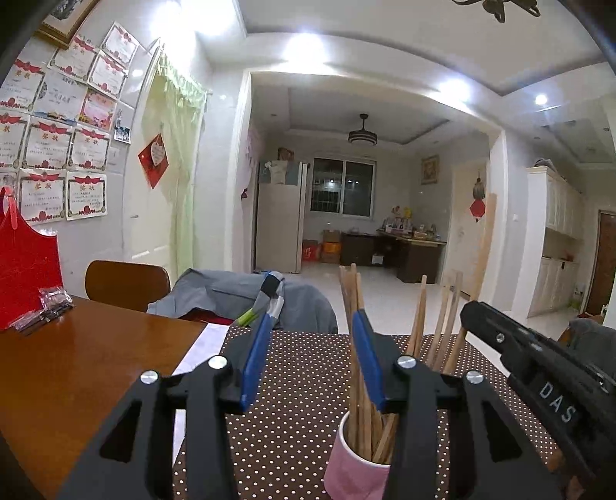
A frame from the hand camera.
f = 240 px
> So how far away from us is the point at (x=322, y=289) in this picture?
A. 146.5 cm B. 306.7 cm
B.
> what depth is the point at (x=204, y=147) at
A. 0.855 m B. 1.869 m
B.
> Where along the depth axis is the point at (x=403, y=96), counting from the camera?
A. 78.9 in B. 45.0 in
A.
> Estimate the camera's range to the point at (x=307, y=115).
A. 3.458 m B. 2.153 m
A.
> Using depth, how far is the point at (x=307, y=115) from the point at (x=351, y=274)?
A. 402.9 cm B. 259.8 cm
A.
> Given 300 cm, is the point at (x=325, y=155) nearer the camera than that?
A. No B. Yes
A.
